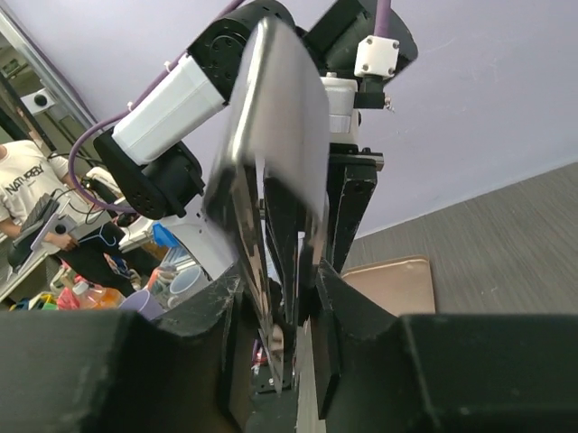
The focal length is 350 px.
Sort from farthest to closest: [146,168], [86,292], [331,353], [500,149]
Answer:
[86,292] > [500,149] > [146,168] > [331,353]

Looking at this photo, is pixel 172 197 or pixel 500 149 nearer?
pixel 172 197

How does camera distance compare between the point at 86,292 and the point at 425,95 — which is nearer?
the point at 425,95

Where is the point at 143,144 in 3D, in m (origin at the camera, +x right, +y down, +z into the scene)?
(-0.169, -0.082, 0.404)

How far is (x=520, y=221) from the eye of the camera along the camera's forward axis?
621 millimetres

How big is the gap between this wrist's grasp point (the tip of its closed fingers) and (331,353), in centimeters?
8.7

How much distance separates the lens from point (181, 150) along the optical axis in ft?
1.489

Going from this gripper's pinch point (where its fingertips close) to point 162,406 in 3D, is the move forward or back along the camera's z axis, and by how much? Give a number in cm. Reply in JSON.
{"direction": "back", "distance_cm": 10.6}

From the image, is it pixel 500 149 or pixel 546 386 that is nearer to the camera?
pixel 546 386

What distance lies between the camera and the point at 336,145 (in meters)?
0.237

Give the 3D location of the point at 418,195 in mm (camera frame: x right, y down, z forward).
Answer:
(296, -48, 816)

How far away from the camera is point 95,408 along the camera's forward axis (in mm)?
29

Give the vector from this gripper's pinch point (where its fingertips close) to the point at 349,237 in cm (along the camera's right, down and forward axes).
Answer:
(4.5, -0.3, 10.2)

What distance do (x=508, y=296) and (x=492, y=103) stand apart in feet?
1.265

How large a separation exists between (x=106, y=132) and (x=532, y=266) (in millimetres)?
629

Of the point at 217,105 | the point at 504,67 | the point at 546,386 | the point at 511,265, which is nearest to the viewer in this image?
the point at 546,386

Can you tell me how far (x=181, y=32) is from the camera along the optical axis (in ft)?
2.169

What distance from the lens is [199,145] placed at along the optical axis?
29.31 inches

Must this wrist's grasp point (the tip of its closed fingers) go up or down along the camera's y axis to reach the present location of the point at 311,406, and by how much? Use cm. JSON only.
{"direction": "down", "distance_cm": 27.4}

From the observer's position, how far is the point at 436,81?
67.6 centimetres

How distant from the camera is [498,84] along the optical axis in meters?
0.667

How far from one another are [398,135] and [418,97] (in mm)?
84

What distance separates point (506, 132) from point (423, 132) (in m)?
0.165

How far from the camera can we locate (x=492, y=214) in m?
0.667

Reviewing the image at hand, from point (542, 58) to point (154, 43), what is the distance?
2.366 feet

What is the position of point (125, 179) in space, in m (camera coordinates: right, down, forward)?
(-0.205, -0.046, 0.435)

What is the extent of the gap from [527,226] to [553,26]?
13.79 inches
